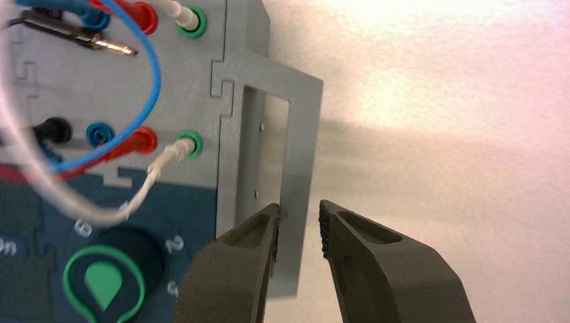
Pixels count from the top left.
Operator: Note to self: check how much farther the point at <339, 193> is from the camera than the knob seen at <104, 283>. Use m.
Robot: 0.088m
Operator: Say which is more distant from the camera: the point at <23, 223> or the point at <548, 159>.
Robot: The point at <548, 159>
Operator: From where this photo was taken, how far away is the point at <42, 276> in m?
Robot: 0.168m
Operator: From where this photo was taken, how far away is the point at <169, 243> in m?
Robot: 0.156m
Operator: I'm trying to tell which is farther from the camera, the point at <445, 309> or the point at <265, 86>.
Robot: The point at <265, 86>
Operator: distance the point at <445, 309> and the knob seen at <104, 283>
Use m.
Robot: 0.149m
